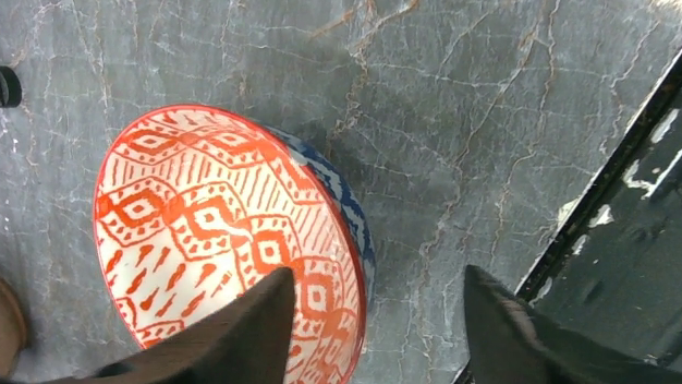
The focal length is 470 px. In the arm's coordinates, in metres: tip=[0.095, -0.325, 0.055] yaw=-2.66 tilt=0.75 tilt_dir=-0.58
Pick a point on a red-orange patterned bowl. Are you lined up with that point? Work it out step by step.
Red-orange patterned bowl: at (227, 204)
Spot straight below the gripper: (377, 278)
Gap right in the image ≈ -0.084 m
Gap up in the image ≈ 0.011 m
Image right, in the arm's axes = (cos(yaw), sin(yaw)) = (cos(-2.66), sin(-2.66)) = (-0.886, -0.463)
Image up, in the arm's axes = (-sin(yaw), cos(yaw)) = (0.463, -0.886)
Move = gap right · image right + gap up · image up = -0.084 · (-0.886, -0.463) + 0.011 · (0.463, -0.886) = (0.080, 0.029) m
Target = tip + move = (0.095, -0.325) + (0.080, 0.029) = (0.175, -0.296) m
Length of the move = √(0.080² + 0.029²) = 0.085 m
Lined up (within 0.02 m)? 0.085 ≥ 0.02, so no
